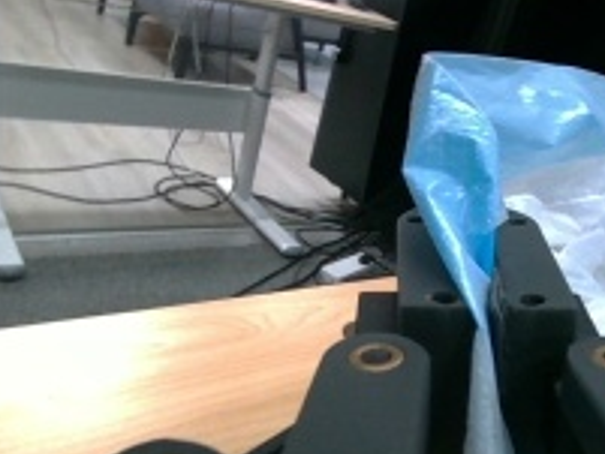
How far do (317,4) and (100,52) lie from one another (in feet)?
7.002

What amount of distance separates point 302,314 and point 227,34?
280.9 centimetres

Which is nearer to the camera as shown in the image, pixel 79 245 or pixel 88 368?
pixel 88 368

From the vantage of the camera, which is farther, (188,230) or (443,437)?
(188,230)

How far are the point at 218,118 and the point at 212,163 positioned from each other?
459 millimetres

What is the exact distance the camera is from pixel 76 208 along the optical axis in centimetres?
202.7

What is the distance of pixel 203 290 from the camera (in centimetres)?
178.5

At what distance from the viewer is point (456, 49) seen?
1.729 m

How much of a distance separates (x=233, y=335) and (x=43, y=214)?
1.561 m

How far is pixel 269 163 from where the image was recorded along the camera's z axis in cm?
273.3

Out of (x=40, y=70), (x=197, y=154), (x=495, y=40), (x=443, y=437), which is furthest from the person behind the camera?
(x=197, y=154)

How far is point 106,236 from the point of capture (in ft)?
6.276

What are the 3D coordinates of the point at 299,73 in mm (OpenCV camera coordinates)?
(1, -890, 3937)

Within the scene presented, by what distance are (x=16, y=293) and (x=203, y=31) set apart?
1.869 metres

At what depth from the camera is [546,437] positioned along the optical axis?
8.2 cm

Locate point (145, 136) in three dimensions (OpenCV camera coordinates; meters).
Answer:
(-0.576, -0.337, 2.649)

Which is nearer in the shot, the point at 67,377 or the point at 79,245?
the point at 67,377

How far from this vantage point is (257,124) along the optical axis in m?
2.177

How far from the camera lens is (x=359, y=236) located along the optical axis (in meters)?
2.208

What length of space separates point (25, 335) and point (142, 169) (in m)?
1.940

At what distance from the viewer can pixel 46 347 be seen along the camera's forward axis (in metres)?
0.477

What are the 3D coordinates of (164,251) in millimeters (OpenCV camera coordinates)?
(-378, 71, 1927)

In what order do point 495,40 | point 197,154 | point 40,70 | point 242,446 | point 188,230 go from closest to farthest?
point 242,446
point 495,40
point 40,70
point 188,230
point 197,154
